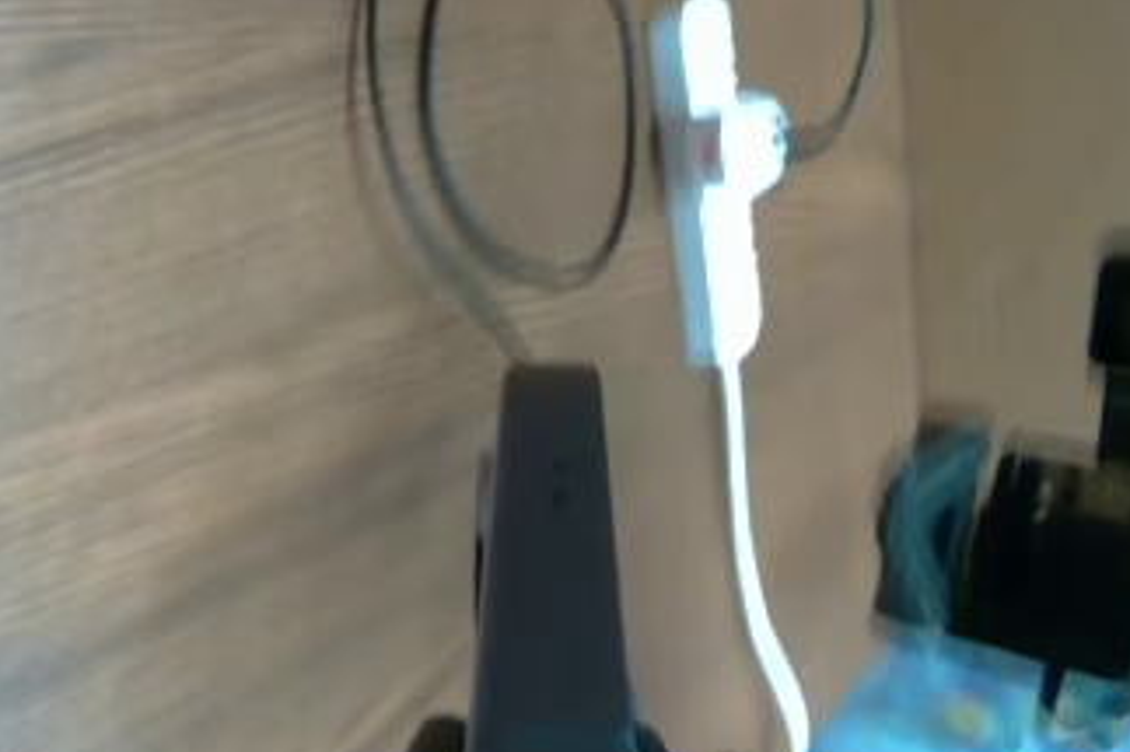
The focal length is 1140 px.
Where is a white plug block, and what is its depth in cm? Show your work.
Location: (718, 120)
Endpoints: (667, 184), (782, 172)
Size in pixels = √((782 − 667)² + (184 − 172)²) = 116 px
Actual size ≈ 6.7 cm
Distance from the camera = focal length × actual size ÷ size in pixels = 1140 × 6.7 ÷ 116 = 65.8 cm
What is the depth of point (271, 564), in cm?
44.8
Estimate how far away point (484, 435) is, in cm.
55.3
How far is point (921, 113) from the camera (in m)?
0.975
